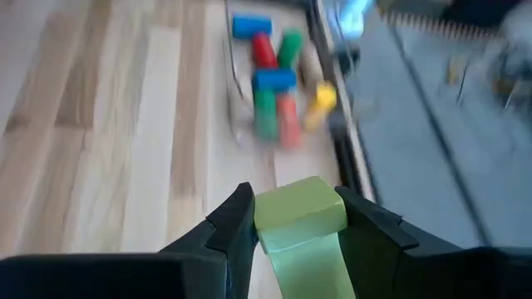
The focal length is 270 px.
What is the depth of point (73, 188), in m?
0.29
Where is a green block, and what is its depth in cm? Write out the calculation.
Position in the image: (293, 37)
Edge pixels: (285, 68), (295, 29)
Apparent size = √((295 − 285)² + (68 − 29)²) = 40 px
Physical size ≈ 5.6 cm
Distance = focal length × physical size / apparent size = 270 × 5.6 / 40 = 37.8 cm
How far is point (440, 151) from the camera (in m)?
1.65
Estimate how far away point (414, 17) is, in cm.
226.4
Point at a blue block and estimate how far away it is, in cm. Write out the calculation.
Position in the image: (250, 24)
Edge pixels: (232, 27), (272, 27)
Apparent size = 272 − 232 = 40 px
Physical size ≈ 6.5 cm
Distance = focal length × physical size / apparent size = 270 × 6.5 / 40 = 43.9 cm
